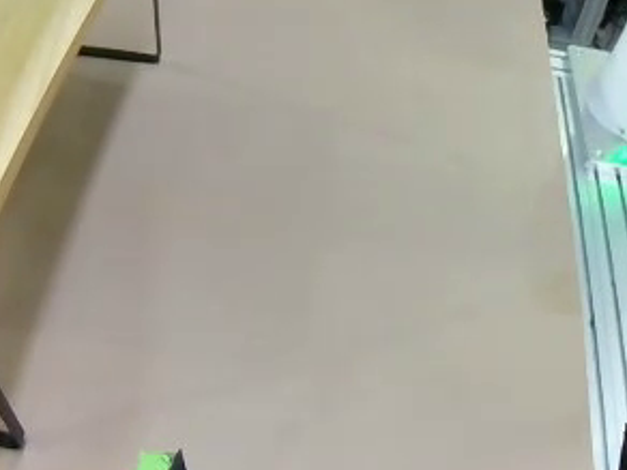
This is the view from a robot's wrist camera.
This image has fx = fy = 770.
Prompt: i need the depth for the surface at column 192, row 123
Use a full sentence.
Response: The camera is separated from the surface at column 192, row 123 by 682 millimetres.

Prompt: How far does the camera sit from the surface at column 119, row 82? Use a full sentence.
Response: The surface at column 119, row 82 sits 709 millimetres from the camera.

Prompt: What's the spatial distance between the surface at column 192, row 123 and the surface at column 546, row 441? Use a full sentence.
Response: The distance separating the surface at column 192, row 123 and the surface at column 546, row 441 is roughly 401 millimetres.

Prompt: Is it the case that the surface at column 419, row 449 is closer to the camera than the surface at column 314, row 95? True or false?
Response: true

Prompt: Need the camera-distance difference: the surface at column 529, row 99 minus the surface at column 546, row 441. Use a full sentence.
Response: The surface at column 529, row 99 sits deeper in the scene than the surface at column 546, row 441, by 238 millimetres.

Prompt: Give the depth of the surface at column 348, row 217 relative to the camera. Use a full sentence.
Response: Looking through the camera, the surface at column 348, row 217 is about 629 millimetres away.

